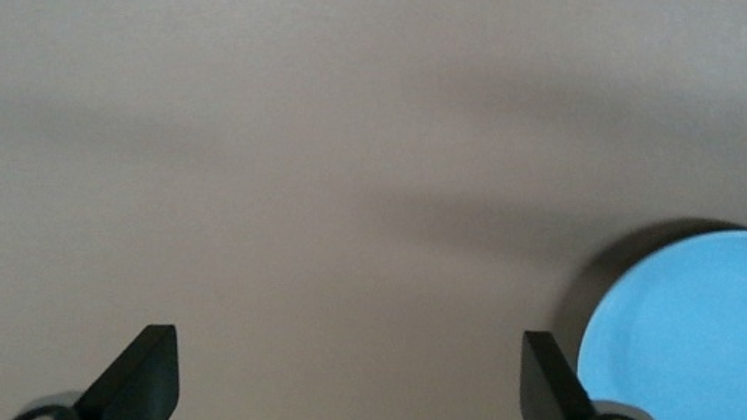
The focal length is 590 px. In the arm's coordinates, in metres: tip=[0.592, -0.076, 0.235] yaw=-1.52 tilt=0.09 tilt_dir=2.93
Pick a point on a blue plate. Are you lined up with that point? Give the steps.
Blue plate: at (731, 334)
Spot straight below the gripper: (380, 170)
Gap right in the picture ≈ 0.246 m
Gap up in the picture ≈ -0.124 m
Picture right, in the arm's axes = (cos(yaw), sin(yaw)) = (cos(-1.52), sin(-1.52)) = (0.051, -0.999)
Picture up, in the arm's axes = (-sin(yaw), cos(yaw)) = (0.999, 0.051)
Move = gap right * picture right + gap up * picture up = 0.246 * (0.051, -0.999) + (-0.124) * (0.999, 0.051) = (-0.111, -0.252) m
Goal = tip + move = (0.592, -0.076) + (-0.111, -0.252) = (0.481, -0.328) m
Length of the move = sqrt((-0.111)^2 + (-0.252)^2) = 0.275 m
Lined up (within 0.02 m)? 0.275 >= 0.02, so no
